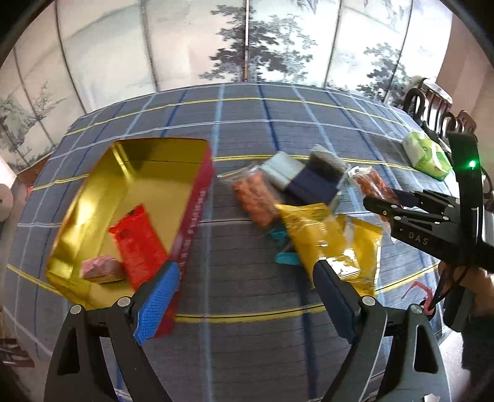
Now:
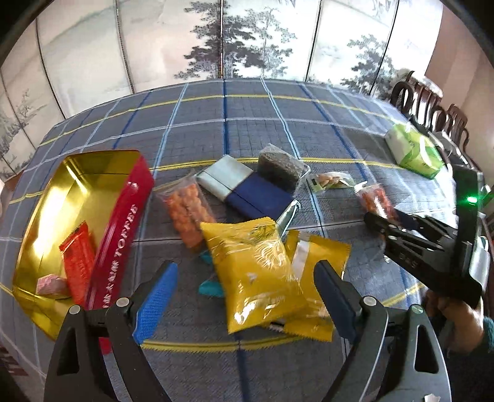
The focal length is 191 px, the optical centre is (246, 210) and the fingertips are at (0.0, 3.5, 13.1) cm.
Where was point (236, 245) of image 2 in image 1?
[308, 220]
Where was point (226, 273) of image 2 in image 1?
[305, 242]
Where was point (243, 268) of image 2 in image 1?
[317, 238]
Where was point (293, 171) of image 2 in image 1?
[338, 167]
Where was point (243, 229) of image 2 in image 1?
[307, 210]
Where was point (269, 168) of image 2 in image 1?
[318, 164]
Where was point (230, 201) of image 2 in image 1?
[290, 189]
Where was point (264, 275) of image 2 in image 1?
[331, 244]
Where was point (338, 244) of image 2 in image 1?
[374, 227]
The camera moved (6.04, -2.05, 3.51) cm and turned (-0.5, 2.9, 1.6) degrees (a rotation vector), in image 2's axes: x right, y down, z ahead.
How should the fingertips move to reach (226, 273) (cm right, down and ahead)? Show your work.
Same point in image 1: (305, 242)
Lens distortion: small
Without the rotation = (305, 242) rotated by (0.5, -2.9, -1.6) degrees = (295, 238)
Parallax in x = 295 − 226 = 69 px
Pixels from centre = 295 − 246 = 49 px
Depth = (focal length × move right − pixels from centre × move ahead) / parallax = (191 × 6.04 − 49 × 3.51) / 69 = (1153.64 − 171.99) / 69 = 981.65 / 69 = 14.2 cm
Right of the camera ≈ -1.5 cm
Down from the camera ≈ 4.9 cm
From the fingertips = (right, down, depth) − fingertips = (-1.5, 4.9, 14.2) − (0.0, 3.5, 13.1) = (-1.5, 1.4, 1.1) cm
If I closed now, would that point be between the fingertips? maybe
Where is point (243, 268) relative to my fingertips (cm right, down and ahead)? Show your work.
Same point in image 1: (317, 238)
Lens distortion: too large to triangulate
Estimated depth ≈ 13.2 cm
Right of the camera = (x − centre x) × depth / focal length = (243 − 246) × 13.2 / 191 = -0.2 cm
Down from the camera = (y − centre y) × depth / focal length = (268 − 210) × 13.2 / 191 = 4.0 cm
From the fingertips = (right, down, depth) − fingertips = (-0.2, 4.0, 13.2) − (0.0, 3.5, 13.1) = (-0.2, 0.5, 0.1) cm
If I closed now, would that point be between the fingertips? yes
